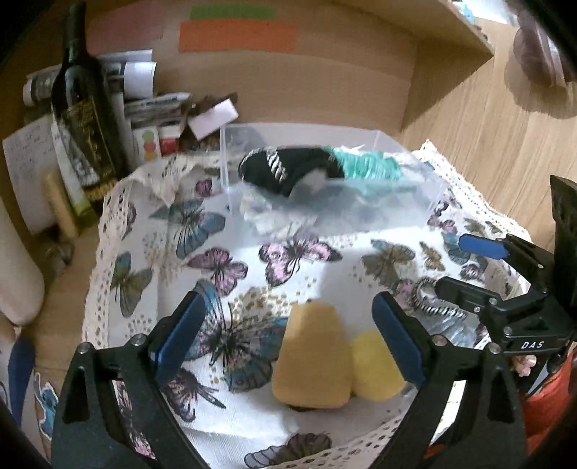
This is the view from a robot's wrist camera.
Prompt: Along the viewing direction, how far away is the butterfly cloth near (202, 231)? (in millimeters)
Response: Estimated at 217 mm.

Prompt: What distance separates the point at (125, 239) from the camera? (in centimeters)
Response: Approximately 18.8 cm.

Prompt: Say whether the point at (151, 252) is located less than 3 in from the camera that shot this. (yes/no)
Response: no

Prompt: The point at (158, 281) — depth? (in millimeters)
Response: About 160 mm.

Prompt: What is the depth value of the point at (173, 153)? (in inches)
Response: 10.3 in or so.

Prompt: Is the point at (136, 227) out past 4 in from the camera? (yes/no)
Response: yes

